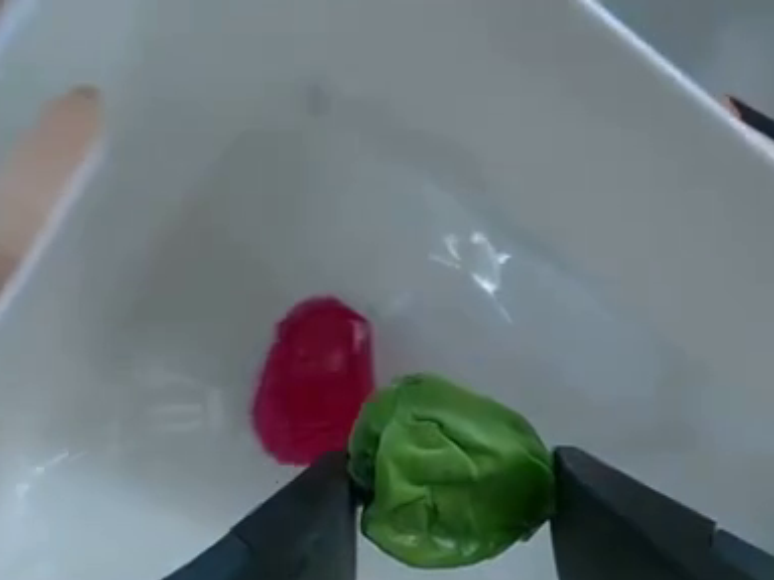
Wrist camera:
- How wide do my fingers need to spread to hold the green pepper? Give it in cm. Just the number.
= 3.0
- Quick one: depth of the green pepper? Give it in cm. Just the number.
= 9.4
